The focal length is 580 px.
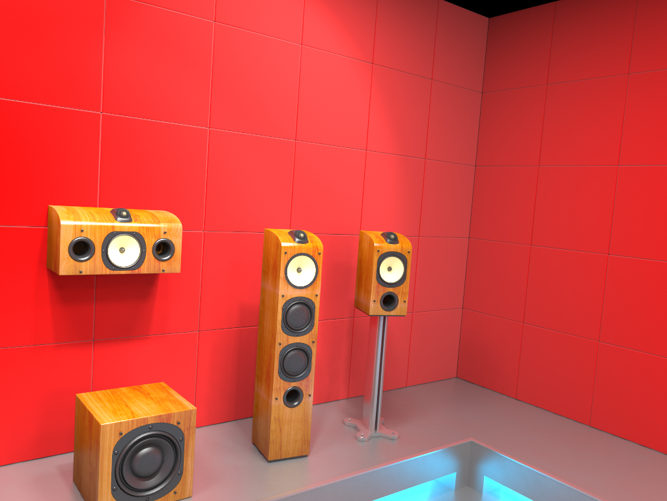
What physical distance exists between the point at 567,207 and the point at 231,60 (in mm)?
2113

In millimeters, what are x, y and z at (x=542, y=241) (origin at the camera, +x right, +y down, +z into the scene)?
(1299, -55, 3594)

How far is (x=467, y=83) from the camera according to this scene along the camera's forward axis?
12.7 ft

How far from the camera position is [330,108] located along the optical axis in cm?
321

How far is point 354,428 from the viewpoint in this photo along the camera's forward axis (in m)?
3.06

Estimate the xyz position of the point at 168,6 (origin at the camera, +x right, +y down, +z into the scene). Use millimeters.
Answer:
(-746, -1102, 2610)

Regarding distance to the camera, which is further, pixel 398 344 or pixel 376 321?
pixel 398 344

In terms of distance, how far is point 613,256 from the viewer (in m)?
3.24

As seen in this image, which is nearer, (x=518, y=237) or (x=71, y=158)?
(x=71, y=158)

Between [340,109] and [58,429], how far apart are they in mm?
2135

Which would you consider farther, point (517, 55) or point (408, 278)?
point (517, 55)

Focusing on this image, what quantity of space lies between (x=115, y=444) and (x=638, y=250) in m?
2.74

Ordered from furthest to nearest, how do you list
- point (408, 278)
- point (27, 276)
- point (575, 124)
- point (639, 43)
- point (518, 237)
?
point (518, 237) → point (575, 124) → point (639, 43) → point (408, 278) → point (27, 276)

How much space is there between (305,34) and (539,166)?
5.45 feet

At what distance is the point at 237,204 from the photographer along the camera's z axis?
2930 mm

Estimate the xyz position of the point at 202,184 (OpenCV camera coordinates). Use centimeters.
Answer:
(-63, -32, 280)

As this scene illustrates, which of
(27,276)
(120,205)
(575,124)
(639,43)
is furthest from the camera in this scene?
(575,124)

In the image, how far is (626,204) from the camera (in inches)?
125

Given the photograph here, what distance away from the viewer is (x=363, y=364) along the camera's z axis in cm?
358

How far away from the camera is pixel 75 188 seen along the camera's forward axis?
246cm

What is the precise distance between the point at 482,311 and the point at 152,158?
7.94 ft

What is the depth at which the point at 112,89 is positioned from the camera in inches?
98.6

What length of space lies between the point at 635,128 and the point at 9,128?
3057 millimetres
